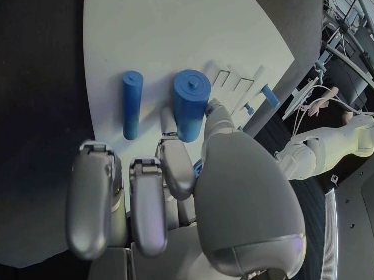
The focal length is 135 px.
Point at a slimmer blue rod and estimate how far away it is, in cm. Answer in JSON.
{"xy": [131, 104], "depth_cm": 8.6}
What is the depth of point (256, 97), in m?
0.27
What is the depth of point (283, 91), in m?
0.43
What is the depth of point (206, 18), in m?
0.09
